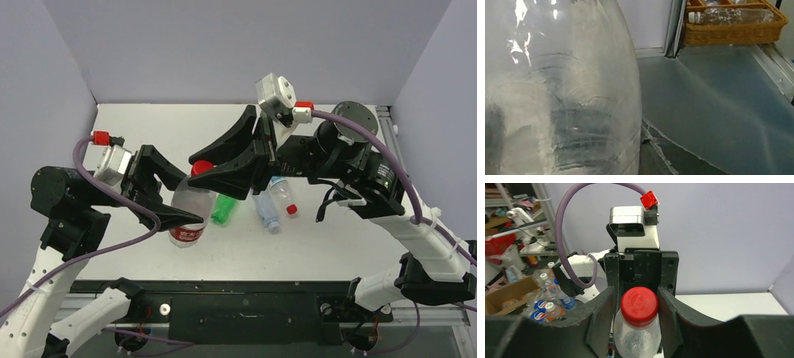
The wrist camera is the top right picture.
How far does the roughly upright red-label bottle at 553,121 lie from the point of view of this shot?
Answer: 93mm
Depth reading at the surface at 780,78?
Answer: 957mm
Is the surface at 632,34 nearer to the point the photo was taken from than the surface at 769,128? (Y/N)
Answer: N
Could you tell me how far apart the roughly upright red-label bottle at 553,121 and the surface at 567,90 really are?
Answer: 9mm
